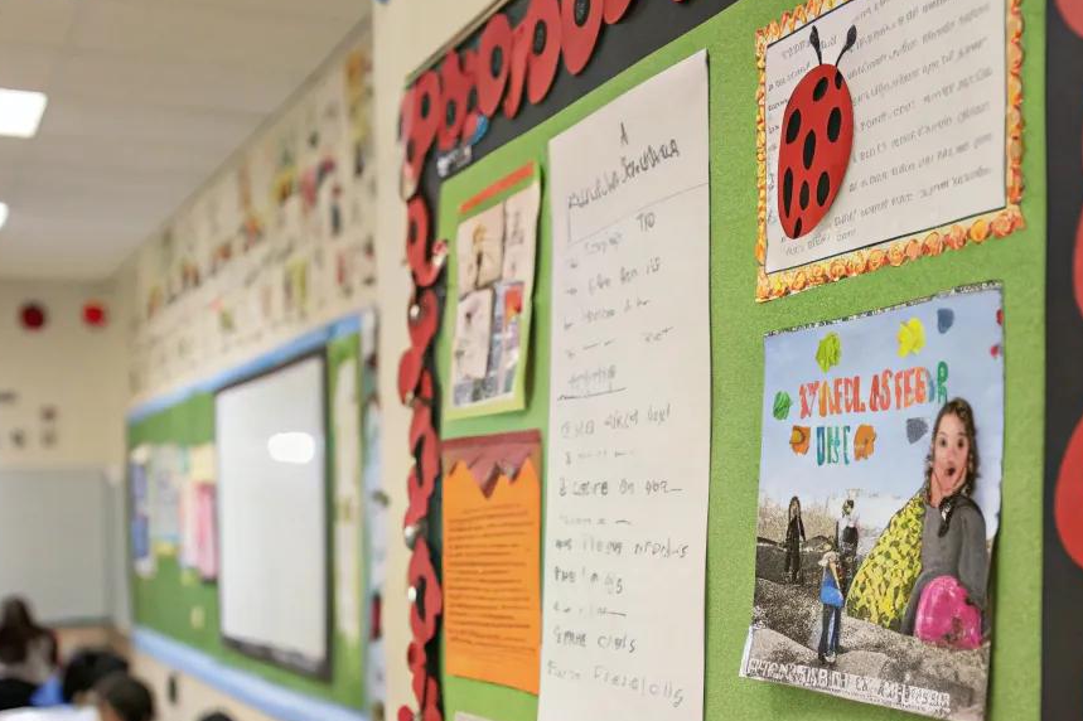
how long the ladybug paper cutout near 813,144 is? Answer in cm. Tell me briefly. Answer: Estimated 14.4 cm.
